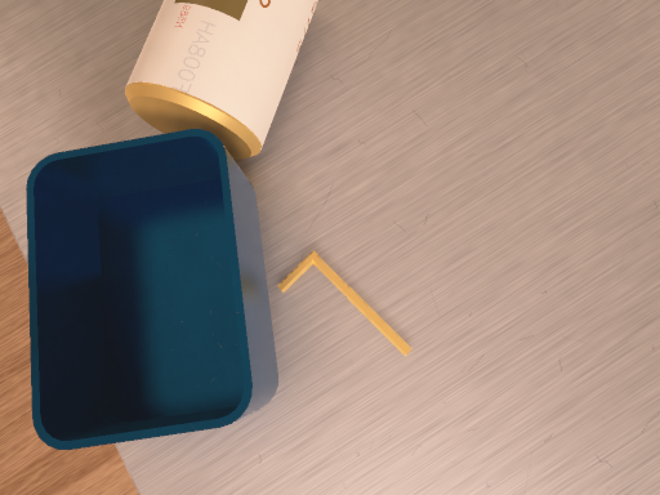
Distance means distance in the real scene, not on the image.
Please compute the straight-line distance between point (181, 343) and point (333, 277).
0.09m
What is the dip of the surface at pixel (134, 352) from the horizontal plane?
0 degrees
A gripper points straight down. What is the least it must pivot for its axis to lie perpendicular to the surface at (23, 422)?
0 degrees
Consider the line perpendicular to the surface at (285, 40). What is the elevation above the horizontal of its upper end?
18 degrees
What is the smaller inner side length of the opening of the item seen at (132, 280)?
0.09m
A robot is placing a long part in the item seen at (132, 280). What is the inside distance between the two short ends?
0.13m
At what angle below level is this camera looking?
78 degrees
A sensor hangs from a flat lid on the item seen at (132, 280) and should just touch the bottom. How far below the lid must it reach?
0.06m
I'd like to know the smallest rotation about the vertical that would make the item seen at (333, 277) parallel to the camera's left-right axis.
46 degrees
